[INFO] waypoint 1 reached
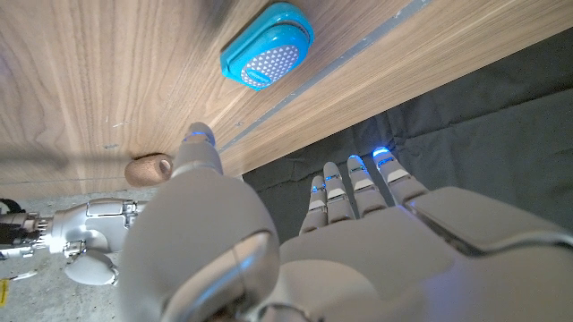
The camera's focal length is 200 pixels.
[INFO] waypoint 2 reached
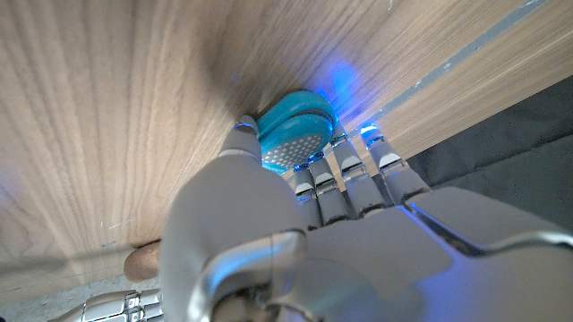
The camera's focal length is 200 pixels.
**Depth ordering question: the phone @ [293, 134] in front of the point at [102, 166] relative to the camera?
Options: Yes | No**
Yes

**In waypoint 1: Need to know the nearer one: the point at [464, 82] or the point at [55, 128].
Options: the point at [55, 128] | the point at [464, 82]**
the point at [55, 128]

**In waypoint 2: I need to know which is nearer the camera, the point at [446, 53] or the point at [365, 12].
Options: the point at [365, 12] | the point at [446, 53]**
the point at [365, 12]

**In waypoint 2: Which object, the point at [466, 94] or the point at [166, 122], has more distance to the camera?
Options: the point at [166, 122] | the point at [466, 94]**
the point at [466, 94]

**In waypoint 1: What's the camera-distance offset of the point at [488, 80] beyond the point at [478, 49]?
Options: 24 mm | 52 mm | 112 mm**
112 mm

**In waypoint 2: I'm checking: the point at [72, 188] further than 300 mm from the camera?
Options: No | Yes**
No

